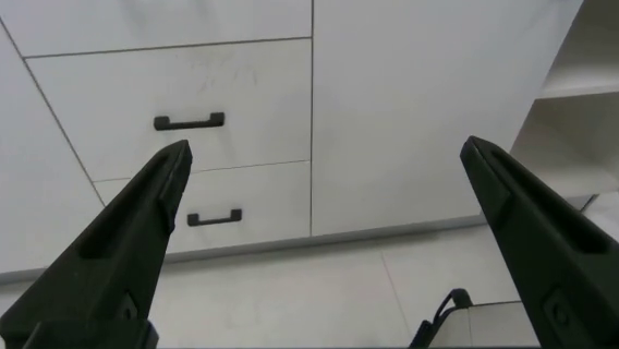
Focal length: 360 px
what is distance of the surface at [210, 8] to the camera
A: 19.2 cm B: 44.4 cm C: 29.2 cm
B
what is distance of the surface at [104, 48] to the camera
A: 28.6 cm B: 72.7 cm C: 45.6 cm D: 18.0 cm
C
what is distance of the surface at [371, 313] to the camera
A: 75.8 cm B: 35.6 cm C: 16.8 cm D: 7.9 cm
A
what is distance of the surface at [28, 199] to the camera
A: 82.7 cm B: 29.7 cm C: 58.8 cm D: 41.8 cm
C
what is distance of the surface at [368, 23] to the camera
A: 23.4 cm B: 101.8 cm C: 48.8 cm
C
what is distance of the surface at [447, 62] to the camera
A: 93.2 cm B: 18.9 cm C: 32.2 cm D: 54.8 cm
D
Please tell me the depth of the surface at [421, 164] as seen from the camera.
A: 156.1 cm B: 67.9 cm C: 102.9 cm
B
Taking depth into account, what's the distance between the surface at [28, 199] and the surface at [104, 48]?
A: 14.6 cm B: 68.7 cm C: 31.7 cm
C
